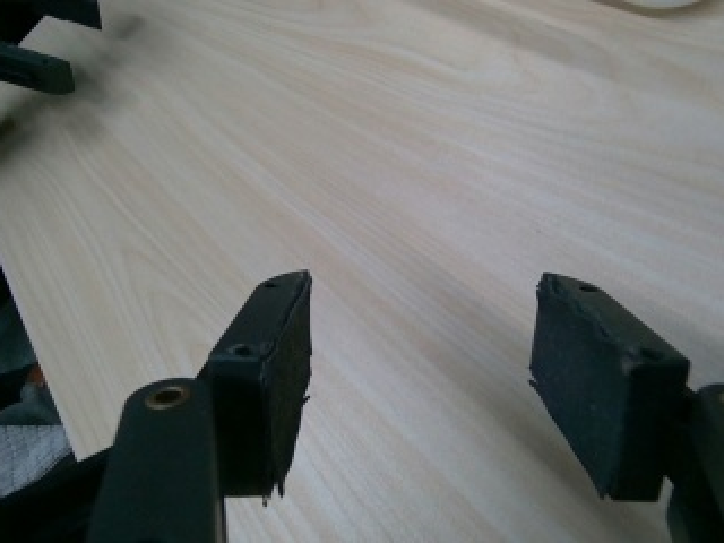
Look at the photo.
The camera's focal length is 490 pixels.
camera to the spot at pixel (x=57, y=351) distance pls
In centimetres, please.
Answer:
24.9 cm.
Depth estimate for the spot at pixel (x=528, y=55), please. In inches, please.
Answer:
7.5 in.
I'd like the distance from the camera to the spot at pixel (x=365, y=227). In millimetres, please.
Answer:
191 mm.
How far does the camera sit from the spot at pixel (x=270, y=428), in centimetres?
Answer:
7.2 cm.
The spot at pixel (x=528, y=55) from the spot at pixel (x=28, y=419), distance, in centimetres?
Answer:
39.3 cm.
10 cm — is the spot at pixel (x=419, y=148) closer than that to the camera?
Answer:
No.
